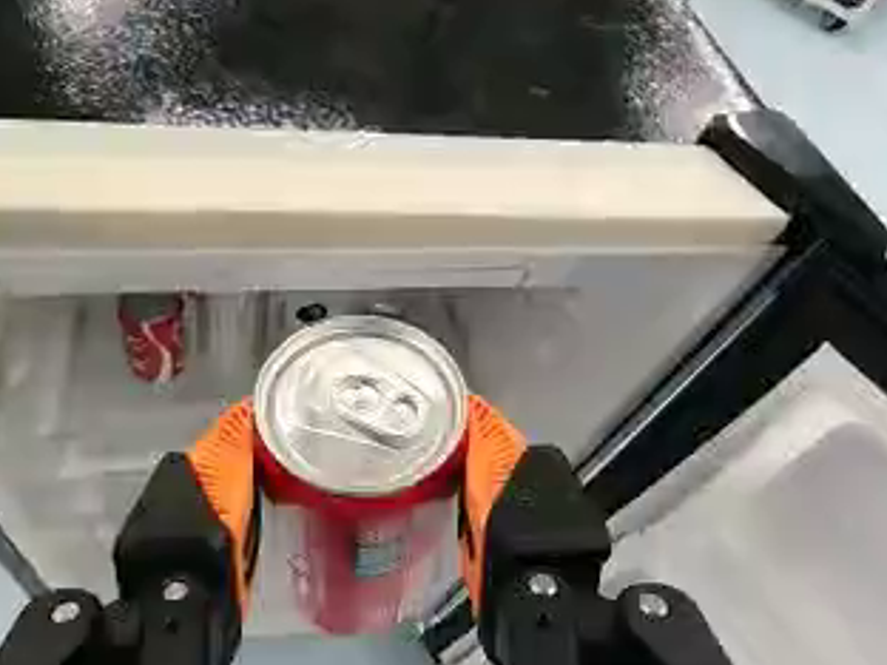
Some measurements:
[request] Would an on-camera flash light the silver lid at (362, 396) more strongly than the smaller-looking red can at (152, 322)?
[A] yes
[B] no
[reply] A
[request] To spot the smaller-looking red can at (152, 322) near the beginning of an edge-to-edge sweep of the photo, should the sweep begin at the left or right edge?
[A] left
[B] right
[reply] A
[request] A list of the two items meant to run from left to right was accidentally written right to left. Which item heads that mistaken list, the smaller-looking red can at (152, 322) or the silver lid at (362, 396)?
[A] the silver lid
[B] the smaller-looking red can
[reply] A
